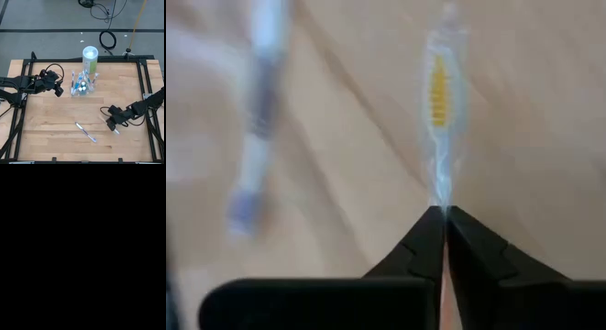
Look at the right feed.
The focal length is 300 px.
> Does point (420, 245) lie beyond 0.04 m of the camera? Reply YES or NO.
YES
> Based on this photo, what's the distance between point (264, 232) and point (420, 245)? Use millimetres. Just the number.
155
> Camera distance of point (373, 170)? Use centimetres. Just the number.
15.2
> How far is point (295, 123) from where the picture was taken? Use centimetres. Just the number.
19.0
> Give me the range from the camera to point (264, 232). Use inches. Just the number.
7.8
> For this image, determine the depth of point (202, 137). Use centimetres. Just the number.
25.4
